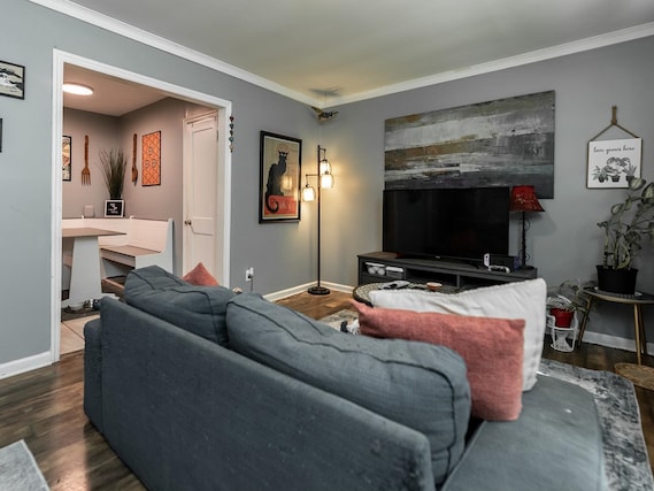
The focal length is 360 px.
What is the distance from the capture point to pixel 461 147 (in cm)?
359

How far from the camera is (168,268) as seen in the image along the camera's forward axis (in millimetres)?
4510

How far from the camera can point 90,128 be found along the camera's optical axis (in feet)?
17.5

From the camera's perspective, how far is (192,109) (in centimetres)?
426

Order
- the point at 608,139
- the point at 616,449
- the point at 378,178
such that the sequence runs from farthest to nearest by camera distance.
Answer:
1. the point at 378,178
2. the point at 608,139
3. the point at 616,449

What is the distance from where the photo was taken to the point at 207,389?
1.04m

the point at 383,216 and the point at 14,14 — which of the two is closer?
the point at 14,14

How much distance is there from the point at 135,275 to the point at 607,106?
3.57 m

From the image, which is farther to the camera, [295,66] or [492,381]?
[295,66]

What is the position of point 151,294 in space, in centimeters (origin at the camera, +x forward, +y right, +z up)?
(148, -70, -20)

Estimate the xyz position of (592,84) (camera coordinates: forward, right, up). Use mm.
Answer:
(2891, 2185, 1323)

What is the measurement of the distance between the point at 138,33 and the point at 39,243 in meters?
1.79

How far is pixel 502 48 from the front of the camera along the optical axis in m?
3.09

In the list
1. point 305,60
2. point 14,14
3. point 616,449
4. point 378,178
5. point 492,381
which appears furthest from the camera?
point 378,178

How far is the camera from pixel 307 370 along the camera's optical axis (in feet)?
2.82

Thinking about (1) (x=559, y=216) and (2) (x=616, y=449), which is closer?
(2) (x=616, y=449)

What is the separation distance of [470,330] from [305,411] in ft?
1.49

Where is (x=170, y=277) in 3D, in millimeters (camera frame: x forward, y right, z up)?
(1688, -716, -148)

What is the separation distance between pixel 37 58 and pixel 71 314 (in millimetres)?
2340

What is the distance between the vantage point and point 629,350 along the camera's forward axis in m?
2.78

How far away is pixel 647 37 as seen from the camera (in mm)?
2660

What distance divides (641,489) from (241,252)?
345cm

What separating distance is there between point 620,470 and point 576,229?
2080mm
